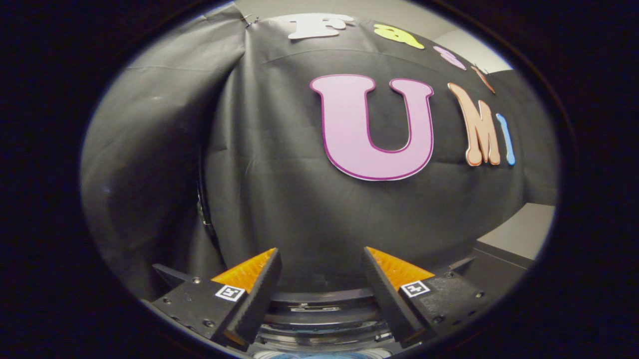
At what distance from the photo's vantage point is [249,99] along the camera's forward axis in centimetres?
31.0

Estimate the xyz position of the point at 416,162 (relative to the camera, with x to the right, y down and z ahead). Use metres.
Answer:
(0.212, -0.063, 0.329)

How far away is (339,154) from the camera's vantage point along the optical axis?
1.110 ft

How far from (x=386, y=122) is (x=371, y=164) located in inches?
4.57

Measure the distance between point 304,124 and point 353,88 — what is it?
5.96 inches

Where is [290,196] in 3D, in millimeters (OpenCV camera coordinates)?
(-71, 26, 347)

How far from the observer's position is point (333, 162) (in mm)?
341

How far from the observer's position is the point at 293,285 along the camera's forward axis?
13.84 inches

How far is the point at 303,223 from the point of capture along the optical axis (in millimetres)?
350

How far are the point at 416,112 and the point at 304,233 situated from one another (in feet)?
1.371

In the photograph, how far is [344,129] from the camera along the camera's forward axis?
1.078 feet

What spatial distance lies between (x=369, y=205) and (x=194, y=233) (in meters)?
0.398

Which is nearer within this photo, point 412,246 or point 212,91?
point 212,91

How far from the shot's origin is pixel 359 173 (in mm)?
341

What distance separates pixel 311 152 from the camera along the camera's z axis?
342 millimetres

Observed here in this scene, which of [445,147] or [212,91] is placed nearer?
[212,91]

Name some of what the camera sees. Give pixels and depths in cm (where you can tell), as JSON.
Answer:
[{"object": "black cloth wall", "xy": [279, 200], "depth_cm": 34.7}, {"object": "washing machine", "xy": [322, 319]}]
